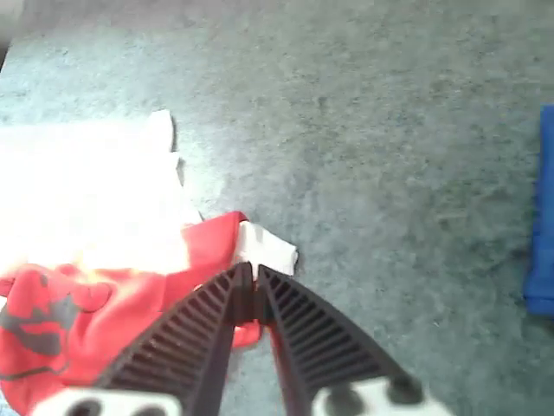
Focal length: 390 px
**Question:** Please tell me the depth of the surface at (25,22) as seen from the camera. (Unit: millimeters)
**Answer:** 502 millimetres

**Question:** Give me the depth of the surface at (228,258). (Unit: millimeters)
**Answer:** 278 millimetres

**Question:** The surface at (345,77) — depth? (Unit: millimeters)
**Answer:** 344 millimetres

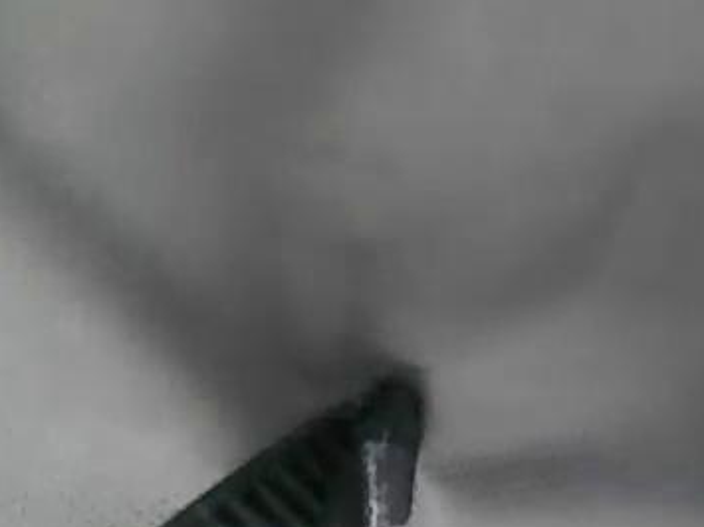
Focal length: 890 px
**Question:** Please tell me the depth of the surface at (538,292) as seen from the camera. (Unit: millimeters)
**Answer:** 113 millimetres

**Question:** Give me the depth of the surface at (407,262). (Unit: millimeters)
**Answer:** 114 millimetres

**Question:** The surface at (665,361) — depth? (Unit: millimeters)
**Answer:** 114 millimetres

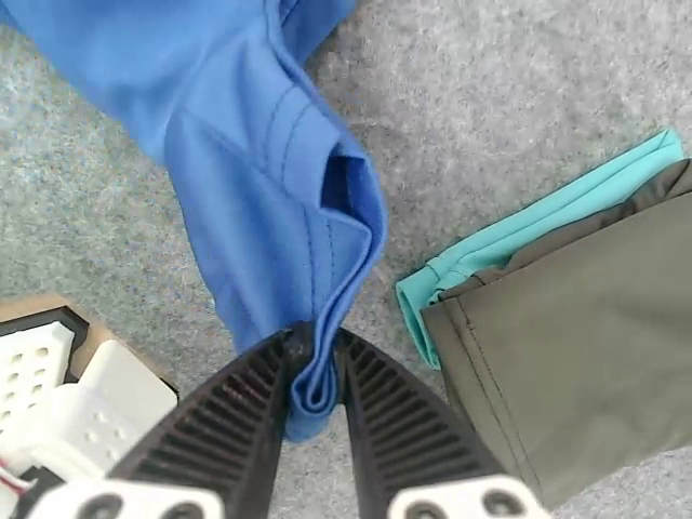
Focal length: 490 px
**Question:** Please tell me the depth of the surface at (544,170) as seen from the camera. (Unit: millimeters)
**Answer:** 258 millimetres

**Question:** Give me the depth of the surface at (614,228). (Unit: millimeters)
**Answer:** 239 millimetres

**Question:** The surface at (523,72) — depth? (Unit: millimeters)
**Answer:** 241 millimetres

